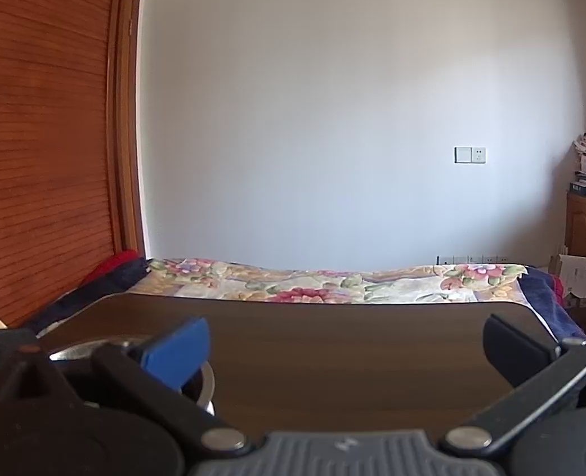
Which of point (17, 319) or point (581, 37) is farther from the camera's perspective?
point (581, 37)

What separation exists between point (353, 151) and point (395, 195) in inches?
12.54

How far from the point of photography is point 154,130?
7.713 ft

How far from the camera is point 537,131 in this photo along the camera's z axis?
1.868 metres

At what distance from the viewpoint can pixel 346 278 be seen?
58.13 inches

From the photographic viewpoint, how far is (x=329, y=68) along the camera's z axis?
2.054 m

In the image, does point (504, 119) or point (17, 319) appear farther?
point (504, 119)

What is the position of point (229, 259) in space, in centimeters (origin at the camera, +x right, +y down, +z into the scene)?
(-37.3, 12.7, 241.6)

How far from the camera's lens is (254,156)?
7.383 ft

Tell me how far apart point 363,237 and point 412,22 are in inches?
46.72

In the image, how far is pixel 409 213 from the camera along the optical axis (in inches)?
83.89

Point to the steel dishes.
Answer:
(76, 349)

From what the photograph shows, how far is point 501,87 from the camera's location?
6.131 feet

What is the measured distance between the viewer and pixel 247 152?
2253mm

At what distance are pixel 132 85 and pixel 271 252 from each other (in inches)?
50.84

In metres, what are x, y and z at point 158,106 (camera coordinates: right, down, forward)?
(-0.822, -0.771, 2.313)

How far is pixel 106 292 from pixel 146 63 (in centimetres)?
165.7
